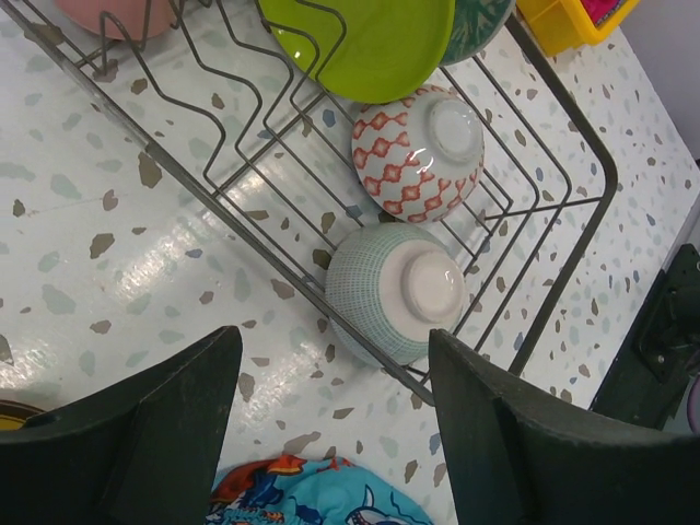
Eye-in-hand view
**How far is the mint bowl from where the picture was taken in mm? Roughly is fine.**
Roughly 281 mm from the viewpoint.

